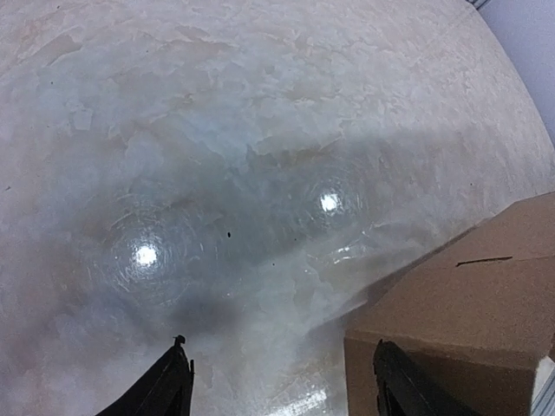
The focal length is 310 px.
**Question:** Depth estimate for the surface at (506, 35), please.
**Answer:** 520 mm

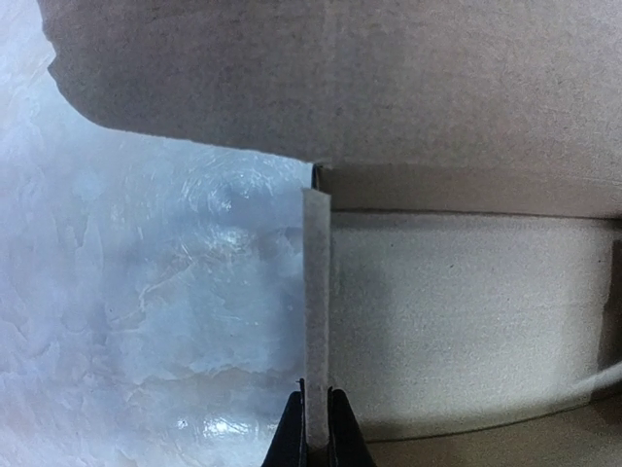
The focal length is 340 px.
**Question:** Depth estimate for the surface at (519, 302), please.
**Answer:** 120 mm

